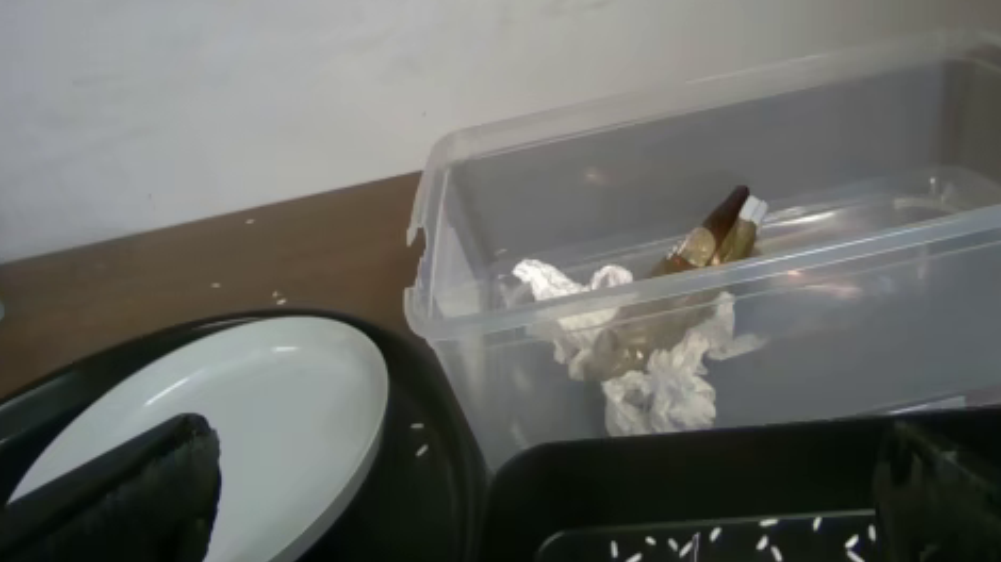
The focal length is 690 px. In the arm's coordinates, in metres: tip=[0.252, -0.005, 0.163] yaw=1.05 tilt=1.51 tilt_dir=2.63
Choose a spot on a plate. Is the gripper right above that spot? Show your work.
Plate: at (282, 379)
Where the gripper would land: below the image
Gap right in the image ≈ -0.188 m
Gap up in the image ≈ 0.231 m
Image right, in the arm's axes = (cos(yaw), sin(yaw)) = (cos(1.05), sin(1.05)) = (0.498, 0.867)
Image up, in the arm's axes = (-sin(yaw), cos(yaw)) = (-0.867, 0.498)
Move = gap right · image right + gap up · image up = -0.188 · (0.498, 0.867) + 0.231 · (-0.867, 0.498) = (-0.294, -0.048) m
Goal = tip + move = (0.252, -0.005) + (-0.294, -0.048) = (-0.042, -0.053) m
Length of the move = √((-0.294)² + (-0.048)²) = 0.298 m
Lined up (within 0.02 m)? 0.298 ≥ 0.02, so no
